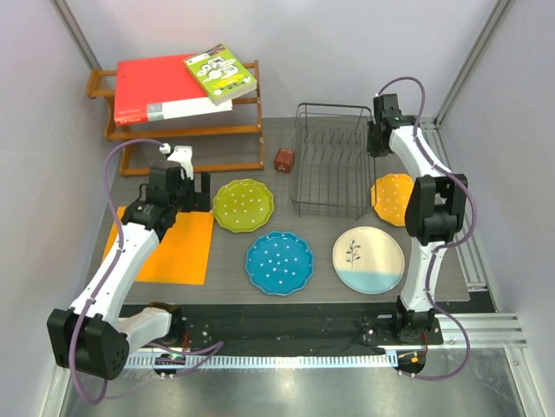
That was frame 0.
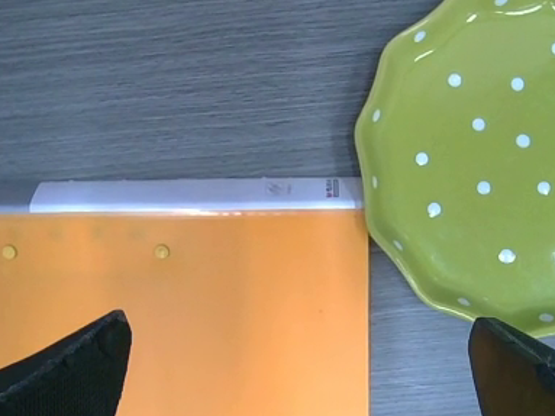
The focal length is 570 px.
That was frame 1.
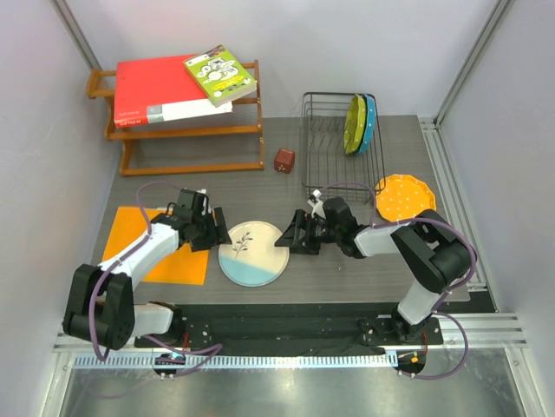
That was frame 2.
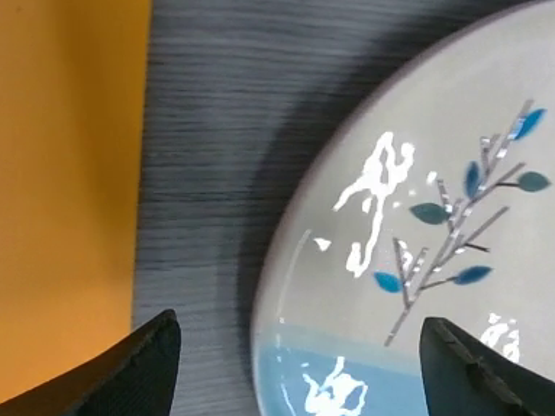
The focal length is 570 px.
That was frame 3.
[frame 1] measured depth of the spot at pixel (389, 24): 33.1 cm
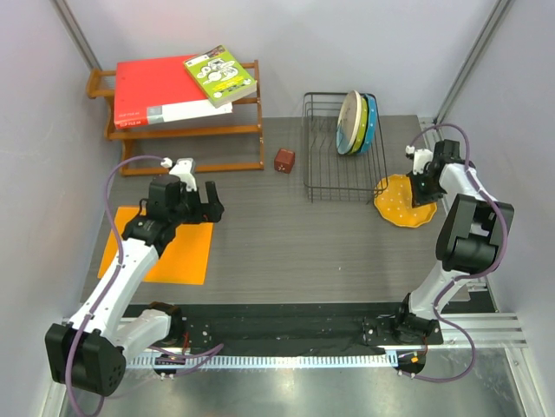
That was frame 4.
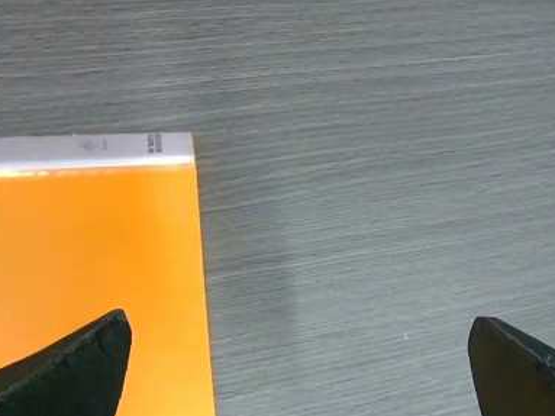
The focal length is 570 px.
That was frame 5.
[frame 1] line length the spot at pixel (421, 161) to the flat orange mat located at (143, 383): 19.8 cm
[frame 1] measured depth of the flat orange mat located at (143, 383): 31.7 cm
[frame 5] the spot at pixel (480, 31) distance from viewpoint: 34.3 cm
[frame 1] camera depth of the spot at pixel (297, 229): 31.2 cm
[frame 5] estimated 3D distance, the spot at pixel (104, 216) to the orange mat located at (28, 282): 4.7 cm
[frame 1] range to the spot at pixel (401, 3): 33.1 cm
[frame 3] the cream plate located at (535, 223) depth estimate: 19.0 cm
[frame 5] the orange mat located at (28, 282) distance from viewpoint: 27.7 cm
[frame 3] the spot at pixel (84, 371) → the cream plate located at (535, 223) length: 15.3 cm
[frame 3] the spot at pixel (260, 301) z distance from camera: 16.7 cm
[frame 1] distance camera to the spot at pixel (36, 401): 9.8 cm
